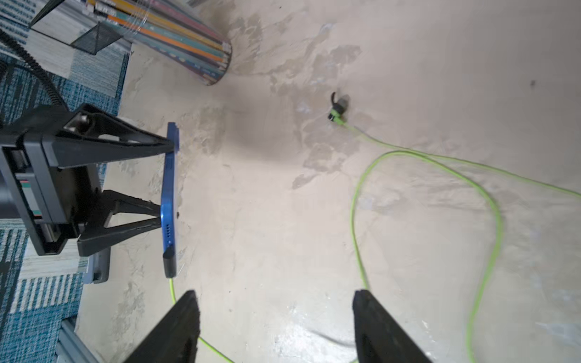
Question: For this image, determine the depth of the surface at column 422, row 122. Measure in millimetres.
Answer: approximately 238 millimetres

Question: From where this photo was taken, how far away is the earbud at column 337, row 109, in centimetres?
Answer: approximately 27.2 centimetres

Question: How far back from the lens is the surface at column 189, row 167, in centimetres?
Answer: approximately 41.8 centimetres

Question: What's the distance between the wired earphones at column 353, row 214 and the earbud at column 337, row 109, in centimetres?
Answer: approximately 11.0 centimetres

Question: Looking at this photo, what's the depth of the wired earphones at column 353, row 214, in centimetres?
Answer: approximately 26.0 centimetres

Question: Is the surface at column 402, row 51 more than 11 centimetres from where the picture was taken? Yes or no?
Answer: yes

